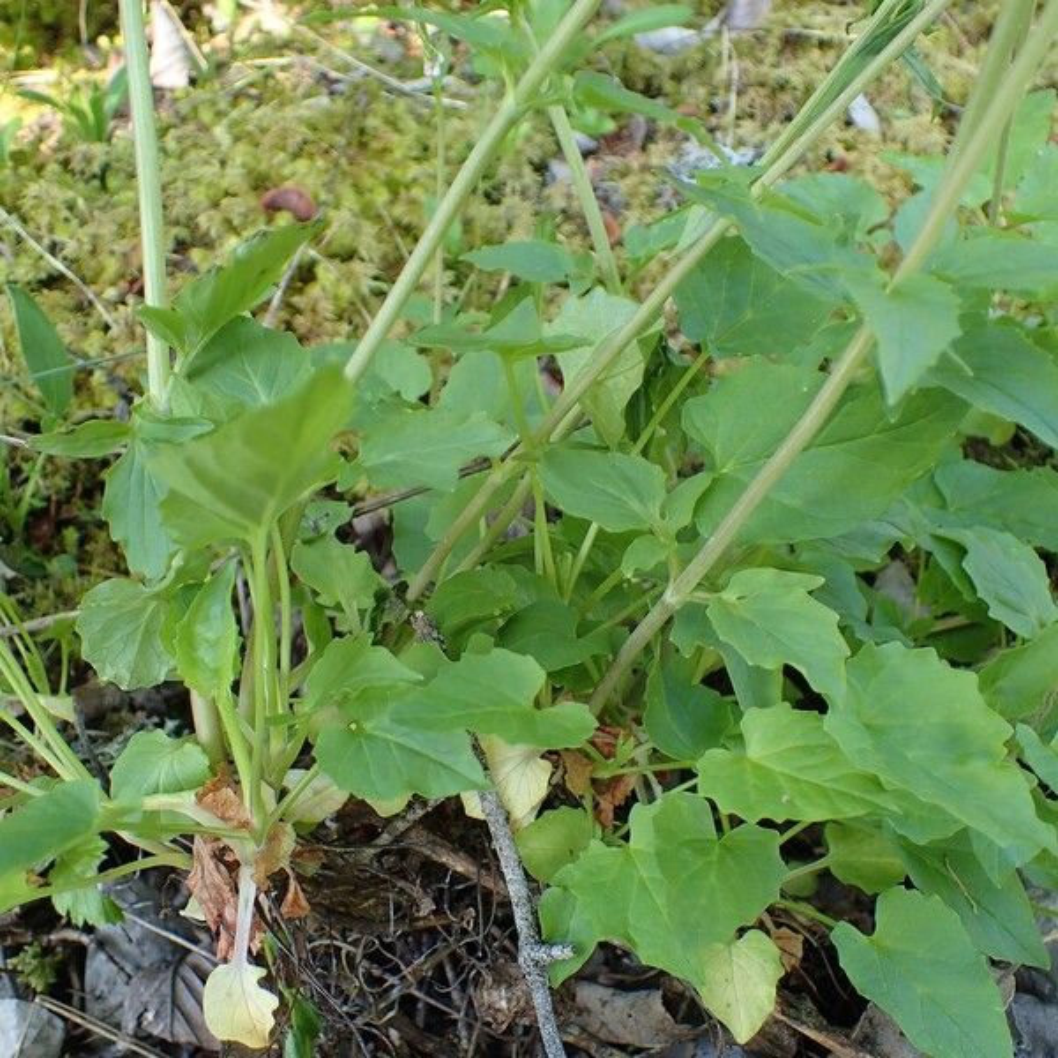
Based on this photo, what's the distance between the slender stalk near (526, 924) and the green leaf near (827, 464)? A rough figure will do.

Looks like 122 mm.

What's the actual width across the pale yellow leaf near (741, 983)? A rough figure will do.

That'd be about 17 mm.

Is the breadth of the brown dead leaf near (214, 891) smaller than 30 mm? Reply YES or NO.

YES

Ignore everything else; how wide is the slender stalk near (526, 924)? A rough figure will do.

4 mm, roughly.

Which sits closer to the camera, the brown dead leaf near (214, 891) or the small stone near (669, 39), in this frame?

Looks like the brown dead leaf.

What's the depth to the plant stem near (261, 674)? A rough figure will do.

Its depth is about 381 mm.

Give me the direct distance from the small stone near (669, 39) to the brown dead leaf near (214, 891). A rough figure will do.

393 mm

